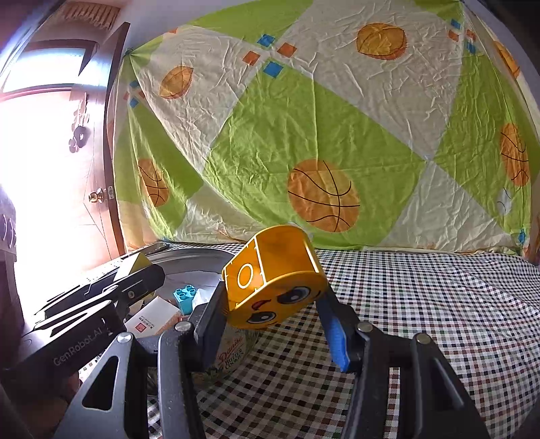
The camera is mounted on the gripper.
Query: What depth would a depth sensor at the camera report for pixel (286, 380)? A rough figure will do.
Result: 16 cm
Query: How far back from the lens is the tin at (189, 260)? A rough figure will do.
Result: 37 cm
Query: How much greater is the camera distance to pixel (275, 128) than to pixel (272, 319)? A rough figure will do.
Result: 30 cm
